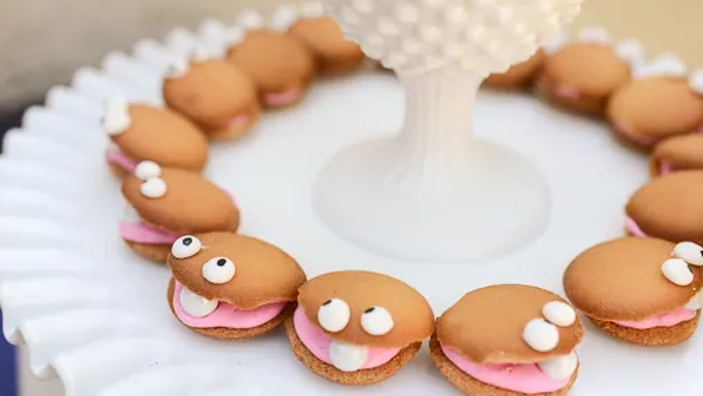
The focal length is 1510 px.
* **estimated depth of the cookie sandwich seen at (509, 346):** 0.436 m.
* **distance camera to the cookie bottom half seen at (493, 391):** 0.444 m.
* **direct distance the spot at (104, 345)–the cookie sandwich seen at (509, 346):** 0.123 m.
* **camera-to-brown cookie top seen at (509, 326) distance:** 0.442 m.
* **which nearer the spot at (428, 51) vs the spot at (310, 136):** The spot at (428, 51).
